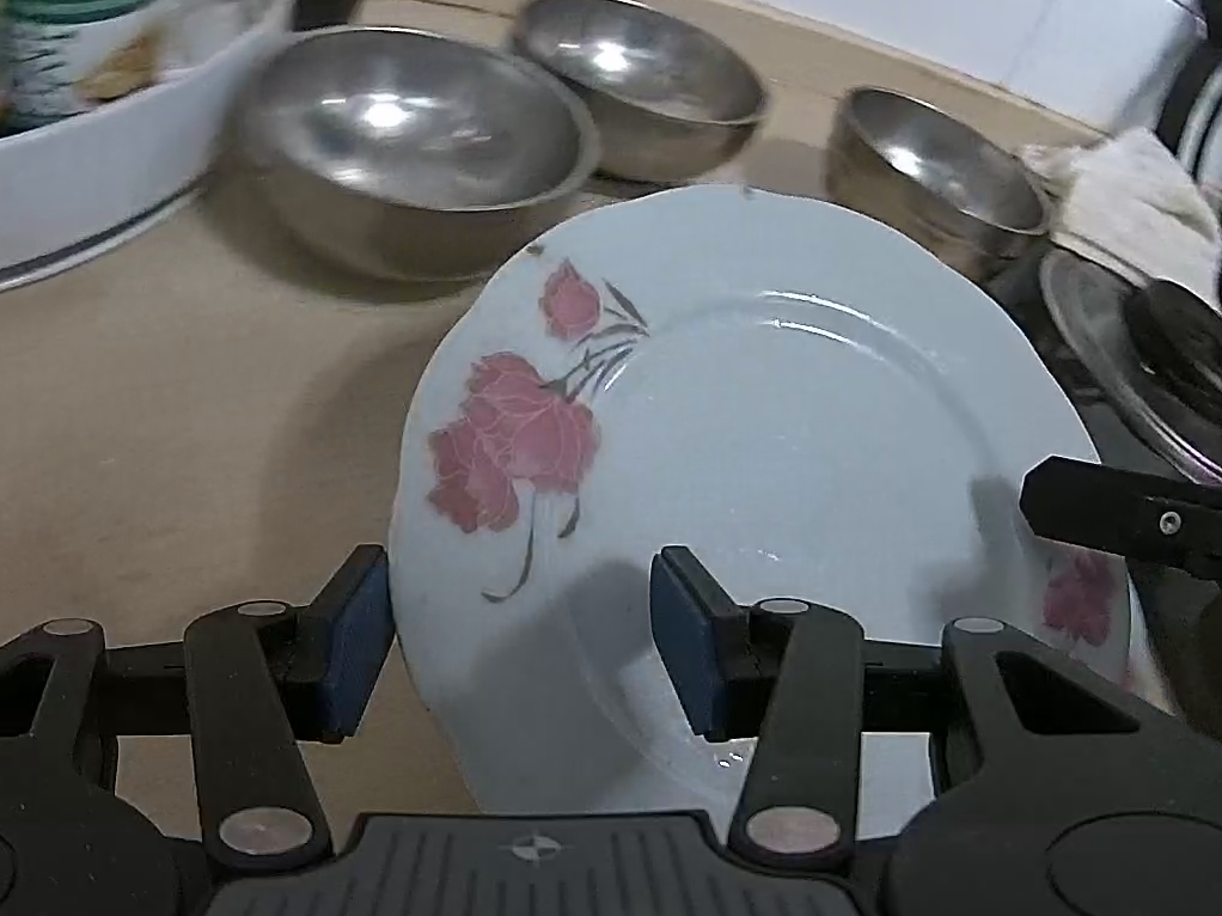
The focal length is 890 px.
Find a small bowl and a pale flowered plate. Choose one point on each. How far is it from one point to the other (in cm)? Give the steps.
Small bowl: pixel (414, 153), depth ≈ 30.5 cm
Pale flowered plate: pixel (752, 379), depth ≈ 18.7 cm
Gap across the image ≈ 11.8 cm
Depth gap = 30.5 - 18.7 = 11.8 cm
Total distance = √(gap across the image² + depth gap²) = √(11.8² + 11.8²) = 16.7 cm
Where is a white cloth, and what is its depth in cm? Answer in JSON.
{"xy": [1131, 212], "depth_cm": 50.0}
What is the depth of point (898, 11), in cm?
51.2
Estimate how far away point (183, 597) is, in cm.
19.8
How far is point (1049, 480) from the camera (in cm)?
17.0
